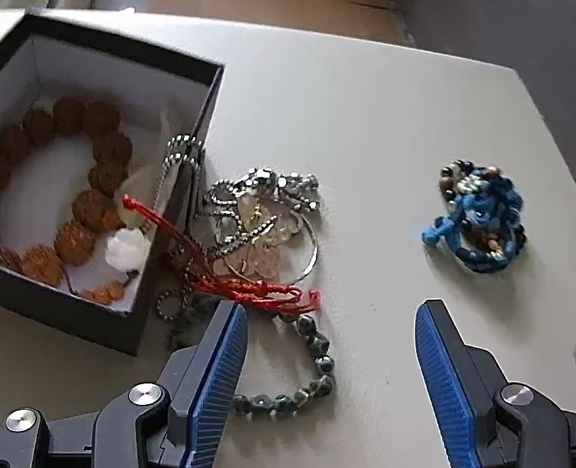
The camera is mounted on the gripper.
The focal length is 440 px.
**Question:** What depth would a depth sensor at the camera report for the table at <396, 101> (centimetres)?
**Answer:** 28.6 cm.

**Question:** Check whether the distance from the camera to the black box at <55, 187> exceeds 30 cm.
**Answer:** No.

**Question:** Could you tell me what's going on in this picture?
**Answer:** A gripper's dark fingers hover over a pale tabletop scattered with beaded bracelets and other jewellery, next to an open box holding brown beads.

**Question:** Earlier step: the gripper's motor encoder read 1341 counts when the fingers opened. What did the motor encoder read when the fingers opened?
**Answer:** 1341 counts

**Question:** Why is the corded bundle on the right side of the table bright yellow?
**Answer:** It isn't yellow; the cord is blue.

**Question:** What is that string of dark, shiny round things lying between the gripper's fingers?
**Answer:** A beaded bracelet

